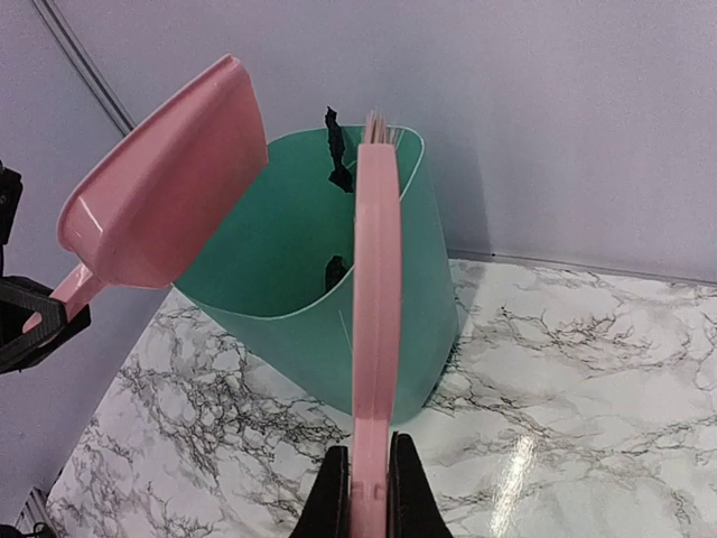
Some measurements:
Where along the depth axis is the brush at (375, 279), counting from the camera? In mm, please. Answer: About 78 mm.
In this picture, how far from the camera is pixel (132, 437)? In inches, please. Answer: About 21.1 in.
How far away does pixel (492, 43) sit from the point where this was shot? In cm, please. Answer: About 30.3 cm.
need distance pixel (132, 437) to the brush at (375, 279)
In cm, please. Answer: About 65.3 cm.
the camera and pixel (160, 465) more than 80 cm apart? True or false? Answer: False.
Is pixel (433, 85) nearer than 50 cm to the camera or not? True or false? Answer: True.
